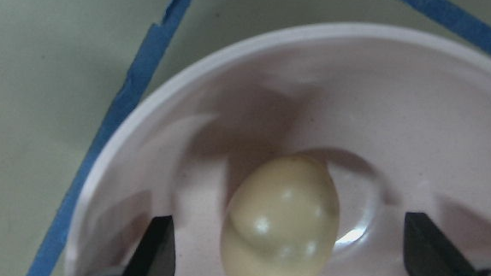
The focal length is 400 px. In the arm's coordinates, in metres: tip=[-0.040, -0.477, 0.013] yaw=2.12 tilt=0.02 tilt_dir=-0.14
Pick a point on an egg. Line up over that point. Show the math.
Egg: at (280, 225)
Going straight down, the gripper lands at: (286, 227)
Gap right in the picture: about -0.002 m
Gap up in the picture: about 0.010 m
Picture right, in the arm's axes = (cos(yaw), sin(yaw)) = (cos(2.12), sin(2.12)) = (-0.522, 0.853)
Picture up, in the arm's axes = (-sin(yaw), cos(yaw)) = (-0.853, -0.522)
Move = gap right * picture right + gap up * picture up = -0.002 * (-0.522, 0.853) + 0.010 * (-0.853, -0.522) = (-0.007, -0.007) m
Goal = tip + move = (-0.040, -0.477) + (-0.007, -0.007) = (-0.047, -0.484) m
Length of the move = sqrt((-0.007)^2 + (-0.007)^2) = 0.010 m
Lined up before the move (within 0.02 m)? 0.010 < 0.02, so yes
